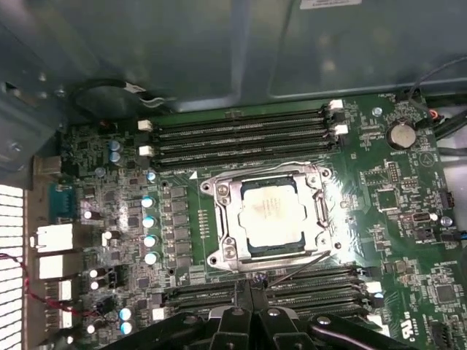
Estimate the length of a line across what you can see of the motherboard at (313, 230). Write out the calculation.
Actual span ≈ 28.7 cm
Edge pixels: (73, 249), (453, 219)
Span in the image = √((453 - 73)² + (249 - 219)²) = 381 px
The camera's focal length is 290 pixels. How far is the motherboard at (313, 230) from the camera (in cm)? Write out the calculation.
Depth = focal length · actual span / span in the image = 290 · 28.7 / 381 = 21.8 cm
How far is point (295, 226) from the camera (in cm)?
21.5
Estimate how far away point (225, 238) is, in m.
0.217
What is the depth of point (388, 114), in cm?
23.9
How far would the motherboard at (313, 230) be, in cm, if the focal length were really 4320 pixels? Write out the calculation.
Depth = focal length · actual span / span in the image = 4320 · 28.7 / 381 = 325.4 cm
